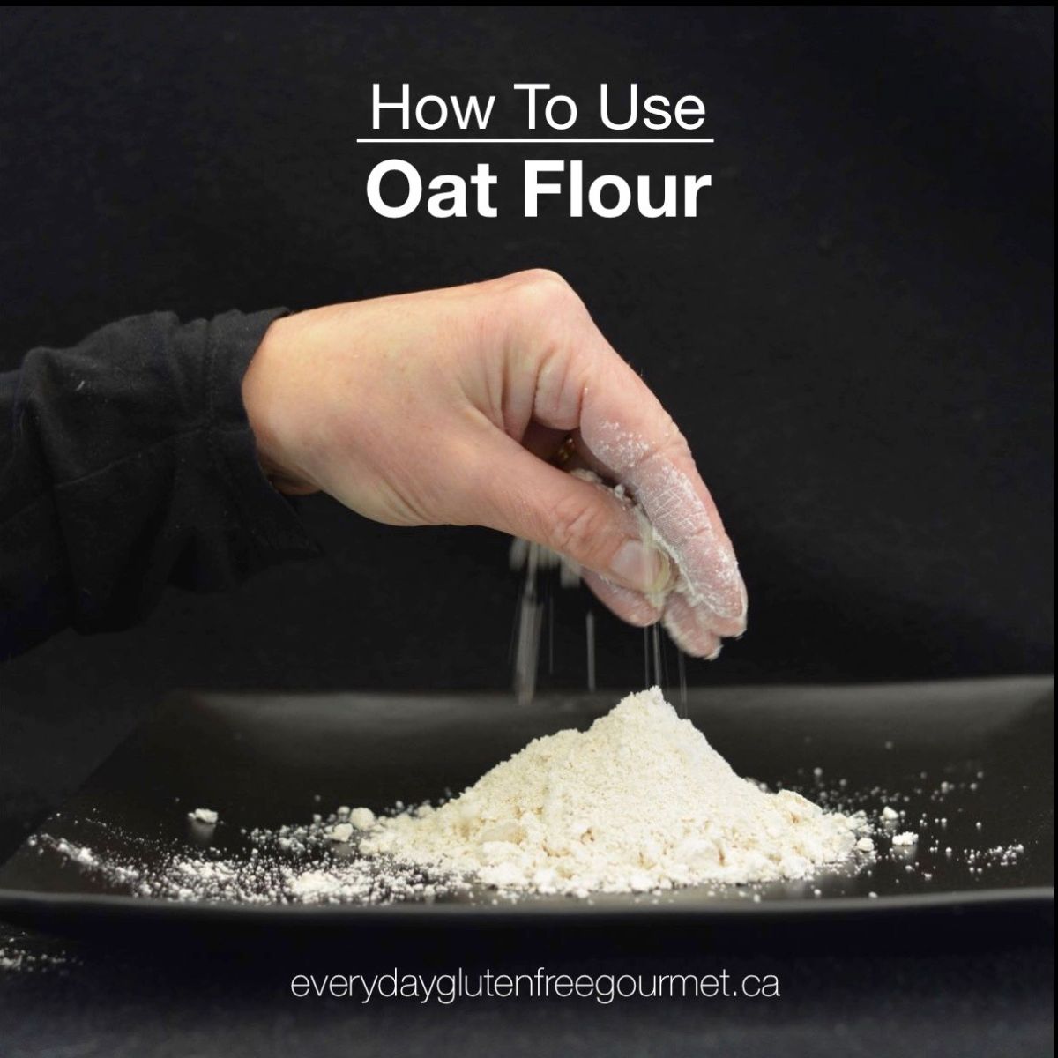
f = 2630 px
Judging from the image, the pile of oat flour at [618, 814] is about 16.0 cm long.
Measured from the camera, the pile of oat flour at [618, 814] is 85.4 cm away.
